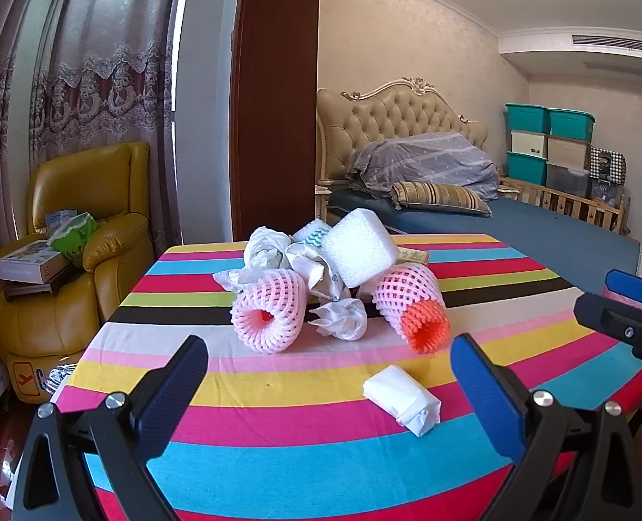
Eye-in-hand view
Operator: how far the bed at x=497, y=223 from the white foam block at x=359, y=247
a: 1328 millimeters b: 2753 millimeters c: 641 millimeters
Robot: a
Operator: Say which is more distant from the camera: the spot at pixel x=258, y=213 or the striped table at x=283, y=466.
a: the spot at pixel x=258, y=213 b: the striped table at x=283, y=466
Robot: a
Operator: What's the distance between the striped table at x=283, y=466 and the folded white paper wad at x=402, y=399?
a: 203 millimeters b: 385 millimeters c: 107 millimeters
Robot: c
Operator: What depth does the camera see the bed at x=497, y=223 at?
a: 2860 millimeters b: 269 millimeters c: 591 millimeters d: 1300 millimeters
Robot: d
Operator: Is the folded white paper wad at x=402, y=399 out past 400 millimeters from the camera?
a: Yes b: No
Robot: b
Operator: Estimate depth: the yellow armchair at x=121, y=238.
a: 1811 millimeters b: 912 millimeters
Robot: b
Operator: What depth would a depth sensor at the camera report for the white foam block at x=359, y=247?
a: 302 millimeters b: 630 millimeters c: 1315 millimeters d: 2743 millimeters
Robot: a
